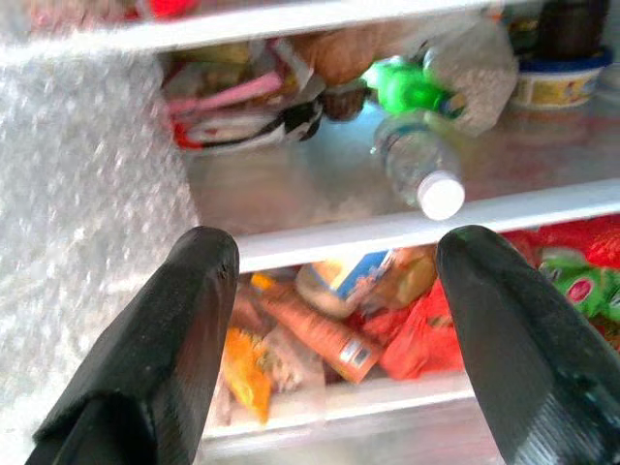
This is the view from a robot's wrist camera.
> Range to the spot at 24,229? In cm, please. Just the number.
15.0
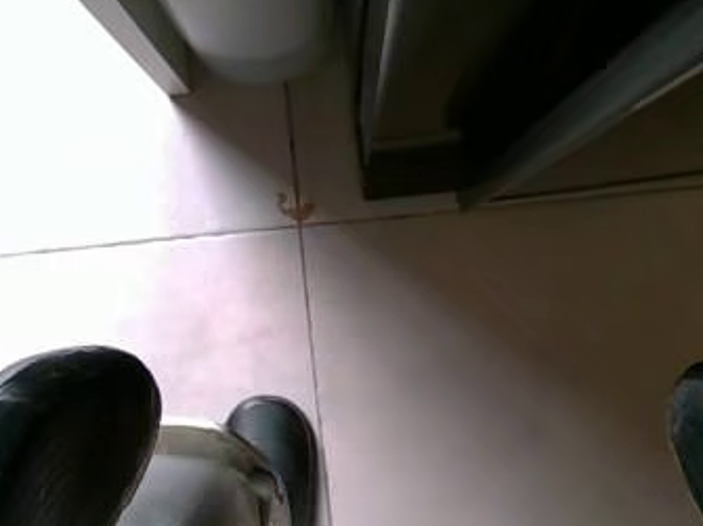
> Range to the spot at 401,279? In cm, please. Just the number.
62.2
